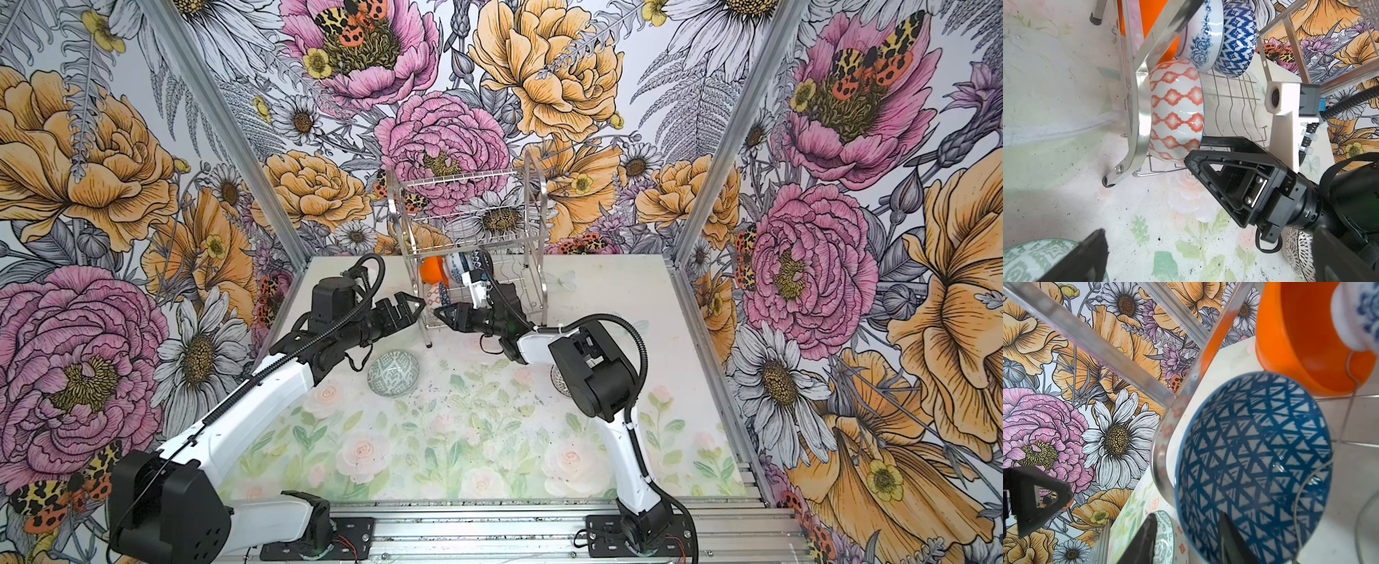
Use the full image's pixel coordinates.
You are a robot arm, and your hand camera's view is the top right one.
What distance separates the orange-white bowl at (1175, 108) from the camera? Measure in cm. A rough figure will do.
19 cm

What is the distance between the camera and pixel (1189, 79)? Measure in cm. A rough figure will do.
20 cm

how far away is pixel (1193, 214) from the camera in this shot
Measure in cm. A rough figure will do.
34 cm

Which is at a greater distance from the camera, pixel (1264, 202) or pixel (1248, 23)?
pixel (1248, 23)

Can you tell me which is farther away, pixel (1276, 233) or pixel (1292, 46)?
pixel (1292, 46)

